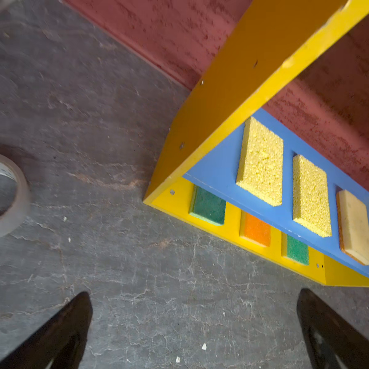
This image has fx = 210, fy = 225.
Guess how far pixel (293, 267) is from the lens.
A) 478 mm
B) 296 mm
A

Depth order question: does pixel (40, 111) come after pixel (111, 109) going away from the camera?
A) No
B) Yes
A

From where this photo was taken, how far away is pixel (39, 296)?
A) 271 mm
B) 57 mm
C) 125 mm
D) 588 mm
A

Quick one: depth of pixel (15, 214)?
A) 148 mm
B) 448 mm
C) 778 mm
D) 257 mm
D

